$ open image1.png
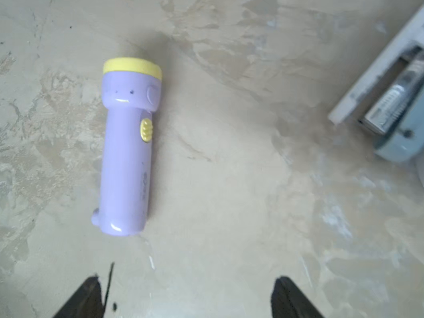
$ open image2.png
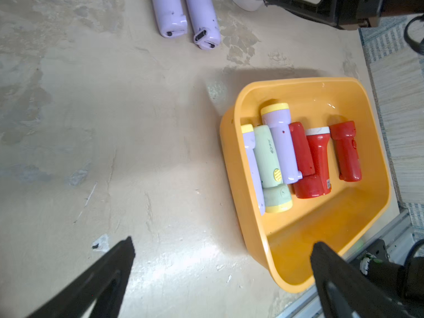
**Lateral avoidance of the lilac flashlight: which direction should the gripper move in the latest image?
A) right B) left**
B) left

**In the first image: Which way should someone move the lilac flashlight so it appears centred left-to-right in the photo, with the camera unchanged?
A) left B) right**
B) right

